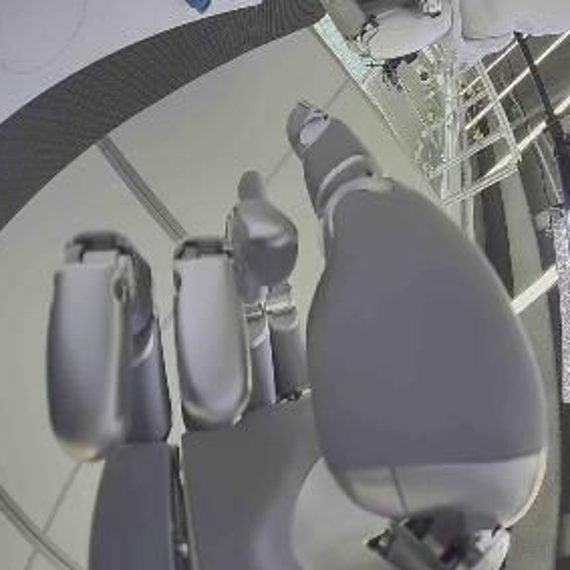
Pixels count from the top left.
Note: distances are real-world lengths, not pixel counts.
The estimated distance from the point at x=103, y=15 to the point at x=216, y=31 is 19.3 centimeters.
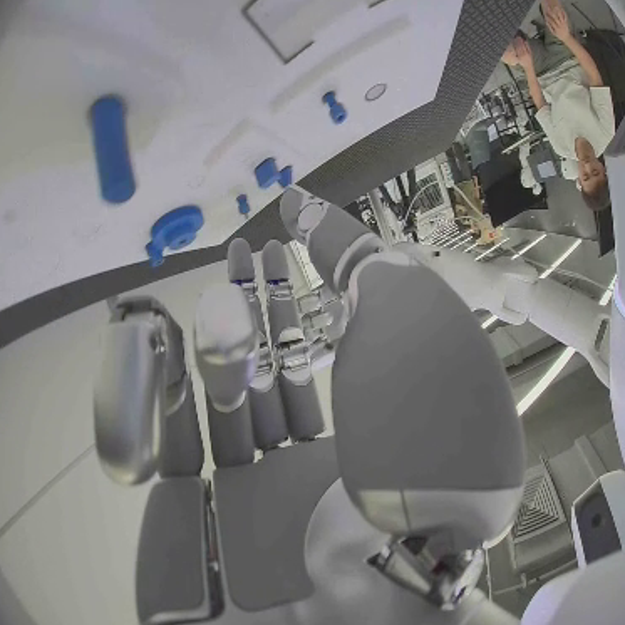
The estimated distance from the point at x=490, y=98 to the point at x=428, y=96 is 276.3 centimeters.
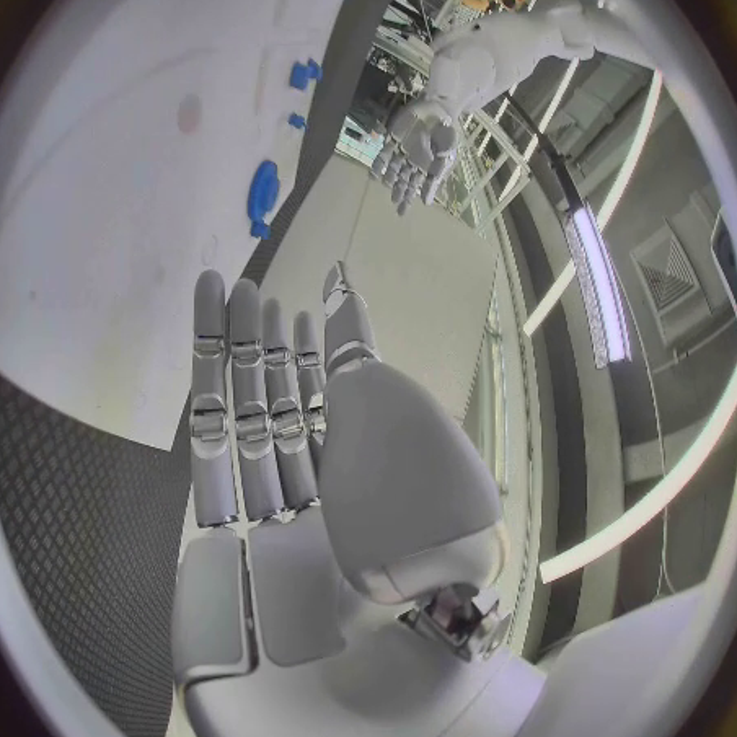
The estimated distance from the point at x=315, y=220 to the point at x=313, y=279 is 25.3 centimeters.
